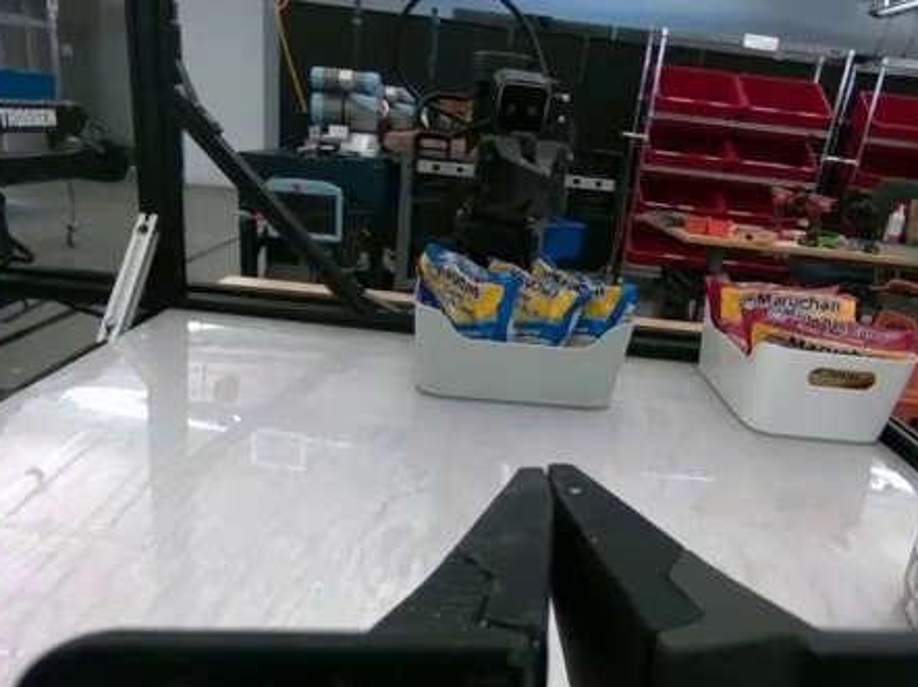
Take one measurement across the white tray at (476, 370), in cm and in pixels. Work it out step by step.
Real size ≈ 18.1 cm
Opposite edges: (414, 348), (620, 368)
Size in pixels = √((620 - 414)² + (368 - 348)²) = 207 px
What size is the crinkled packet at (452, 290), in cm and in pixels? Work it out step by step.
Real size ≈ 8.4 cm
Opposite edges: (420, 278), (513, 314)
Size in pixels = √((513 - 420)² + (314 - 278)²) = 100 px
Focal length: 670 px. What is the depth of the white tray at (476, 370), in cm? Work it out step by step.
Depth = focal length · real size / size in pixels = 670 · 18.1 / 207 = 58.6 cm
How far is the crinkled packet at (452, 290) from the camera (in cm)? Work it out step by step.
Depth = focal length · real size / size in pixels = 670 · 8.4 / 100 = 56.3 cm
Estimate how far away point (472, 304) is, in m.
0.56
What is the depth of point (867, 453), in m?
0.57
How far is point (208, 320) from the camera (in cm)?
72.1
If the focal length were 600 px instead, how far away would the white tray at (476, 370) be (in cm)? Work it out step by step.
Depth = focal length · real size / size in pixels = 600 · 18.1 / 207 = 52.5 cm
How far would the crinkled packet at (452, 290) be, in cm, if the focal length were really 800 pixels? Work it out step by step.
Depth = focal length · real size / size in pixels = 800 · 8.4 / 100 = 67.2 cm
